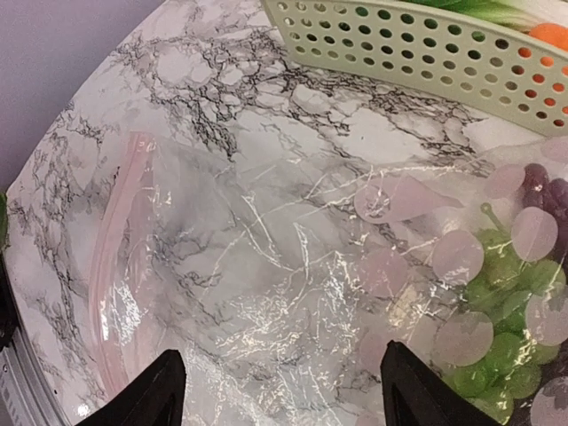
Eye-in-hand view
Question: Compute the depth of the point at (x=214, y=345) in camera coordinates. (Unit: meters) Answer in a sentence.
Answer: The z-distance from the camera to the point at (x=214, y=345) is 0.19 m.

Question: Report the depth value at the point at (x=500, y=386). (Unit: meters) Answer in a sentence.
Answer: Seen from the camera, the point at (x=500, y=386) lies at a depth of 0.09 m.

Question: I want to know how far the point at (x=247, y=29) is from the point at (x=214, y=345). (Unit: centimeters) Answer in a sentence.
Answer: Measured in 3D, the distance from the point at (x=247, y=29) to the point at (x=214, y=345) is 32 cm.

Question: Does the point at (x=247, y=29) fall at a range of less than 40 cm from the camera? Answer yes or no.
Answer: Yes.

